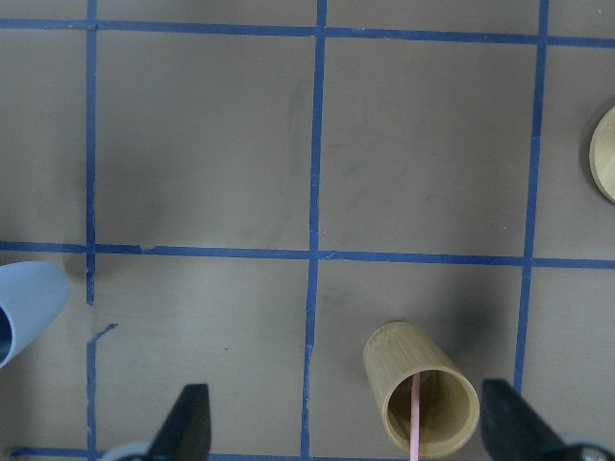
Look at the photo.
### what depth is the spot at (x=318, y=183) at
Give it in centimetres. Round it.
I'd say 49 cm.

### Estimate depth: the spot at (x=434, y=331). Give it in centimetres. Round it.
That's 50 cm.

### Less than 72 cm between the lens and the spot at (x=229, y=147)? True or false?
True.

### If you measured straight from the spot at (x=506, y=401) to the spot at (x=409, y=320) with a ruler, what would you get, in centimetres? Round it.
Somewhere around 38 cm.

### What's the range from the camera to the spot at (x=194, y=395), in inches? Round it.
Depth: 5 in.

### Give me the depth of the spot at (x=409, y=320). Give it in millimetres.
The spot at (x=409, y=320) sits about 500 mm away.

